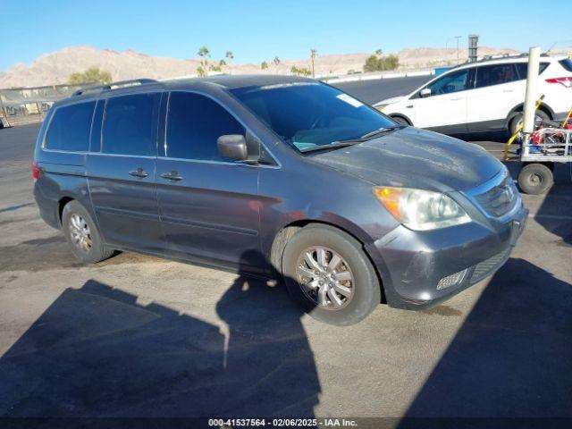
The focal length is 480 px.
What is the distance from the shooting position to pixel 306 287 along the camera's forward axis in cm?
365

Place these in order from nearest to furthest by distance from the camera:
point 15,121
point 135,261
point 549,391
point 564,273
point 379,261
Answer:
point 549,391, point 379,261, point 564,273, point 135,261, point 15,121

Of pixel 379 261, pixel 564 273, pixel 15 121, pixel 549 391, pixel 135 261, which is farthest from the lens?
pixel 15 121

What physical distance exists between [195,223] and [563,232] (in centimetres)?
376

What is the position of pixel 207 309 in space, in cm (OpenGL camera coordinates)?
(-65, -79, -404)

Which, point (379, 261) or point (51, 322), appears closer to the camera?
point (379, 261)

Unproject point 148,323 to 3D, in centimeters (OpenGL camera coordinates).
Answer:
(-111, -89, -392)

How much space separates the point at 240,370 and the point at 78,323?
1690 millimetres

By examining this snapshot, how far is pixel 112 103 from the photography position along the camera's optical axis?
4840mm

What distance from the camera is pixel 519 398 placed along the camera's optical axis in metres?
2.66

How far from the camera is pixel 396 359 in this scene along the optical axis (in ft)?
10.3

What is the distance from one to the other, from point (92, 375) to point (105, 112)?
2719 mm

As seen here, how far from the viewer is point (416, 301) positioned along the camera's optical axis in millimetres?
3242

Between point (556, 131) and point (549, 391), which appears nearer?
point (549, 391)

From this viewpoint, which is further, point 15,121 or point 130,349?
point 15,121

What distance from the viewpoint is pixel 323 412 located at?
2695 millimetres

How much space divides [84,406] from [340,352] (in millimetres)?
1636

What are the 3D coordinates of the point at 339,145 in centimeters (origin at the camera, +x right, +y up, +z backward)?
(43, 56, -389)

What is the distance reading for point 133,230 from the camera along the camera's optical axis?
4.69 meters

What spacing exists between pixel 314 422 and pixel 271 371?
557 mm

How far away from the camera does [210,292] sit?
4355 mm

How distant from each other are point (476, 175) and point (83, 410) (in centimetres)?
306

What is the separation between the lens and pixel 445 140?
425 centimetres
